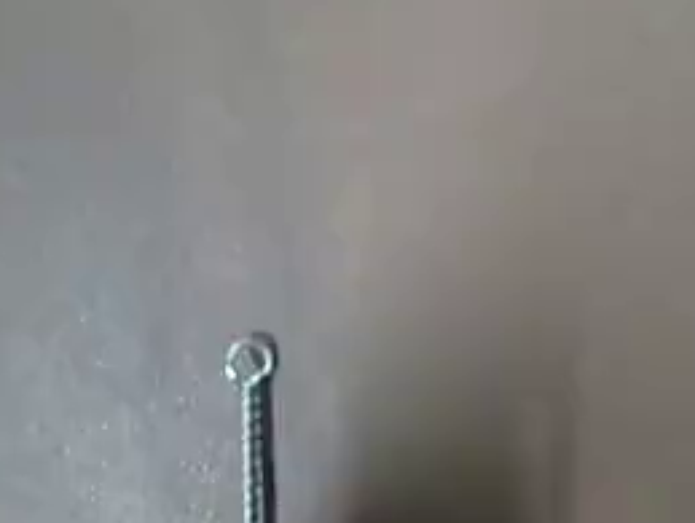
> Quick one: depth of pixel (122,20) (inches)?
5.7
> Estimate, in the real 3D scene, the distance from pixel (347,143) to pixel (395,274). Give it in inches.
0.7
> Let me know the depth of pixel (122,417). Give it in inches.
6.1
